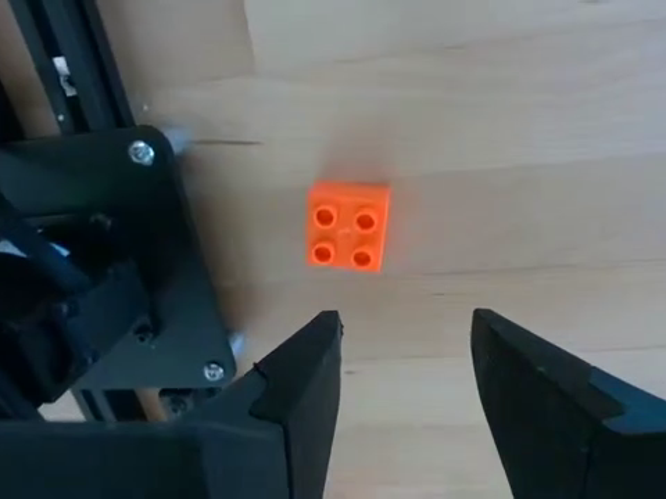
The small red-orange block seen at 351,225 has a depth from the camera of 18 cm.
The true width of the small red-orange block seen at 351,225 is 3 cm.
